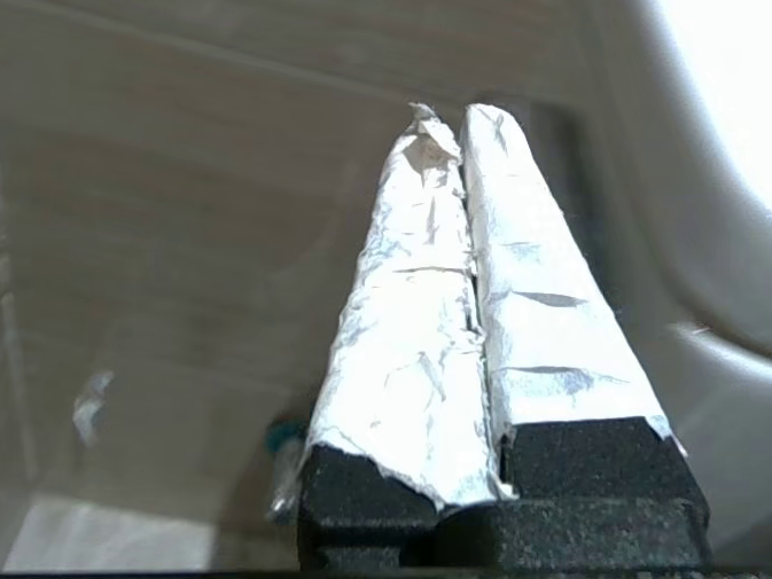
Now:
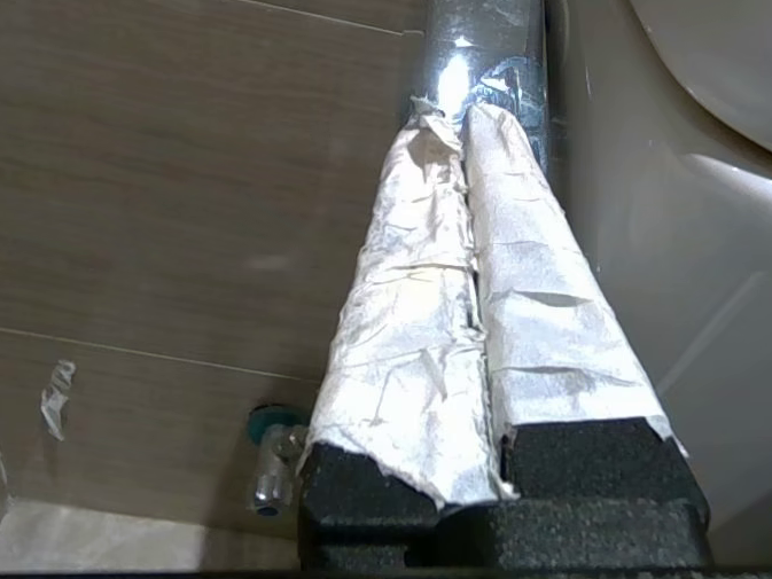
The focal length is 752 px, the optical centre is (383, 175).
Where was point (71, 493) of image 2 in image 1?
[93, 492]
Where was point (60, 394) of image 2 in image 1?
[92, 402]
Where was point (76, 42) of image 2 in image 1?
[139, 98]
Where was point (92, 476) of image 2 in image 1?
[113, 477]
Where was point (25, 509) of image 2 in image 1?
[49, 505]
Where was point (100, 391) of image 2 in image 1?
[129, 399]
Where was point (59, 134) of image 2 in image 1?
[116, 173]
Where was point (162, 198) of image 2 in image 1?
[201, 231]
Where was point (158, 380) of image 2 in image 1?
[183, 391]
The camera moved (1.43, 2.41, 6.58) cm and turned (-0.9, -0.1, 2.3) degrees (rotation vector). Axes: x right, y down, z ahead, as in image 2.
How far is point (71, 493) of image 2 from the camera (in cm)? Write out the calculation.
In image 1: (93, 492)
Lens distortion: small
Without the rotation = (93, 492) rotated by (0.9, 0.1, -2.3) degrees = (109, 489)
Shift in x = 109 - 71 = 38 px
Pixels from centre = 109 - 383 = -274 px
Depth = (focal length × move right - pixels from centre × move ahead) / shift = (752 × 1.43 - (-274) × 6.58) / 38 = (1075.36 - (-1802.92)) / 38 = 2878.28 / 38 = 75.7 cm
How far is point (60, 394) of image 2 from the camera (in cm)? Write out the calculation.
In image 1: (92, 402)
Lens distortion: small
Without the rotation = (92, 402) rotated by (0.9, 0.1, -2.3) degrees = (104, 400)
Shift in x = 104 - 60 = 44 px
Pixels from centre = 104 - 383 = -279 px
Depth = (focal length × move right - pixels from centre × move ahead) / shift = (752 × 1.43 - (-279) × 6.58) / 44 = (1075.36 - (-1835.82)) / 44 = 2911.18 / 44 = 66.2 cm
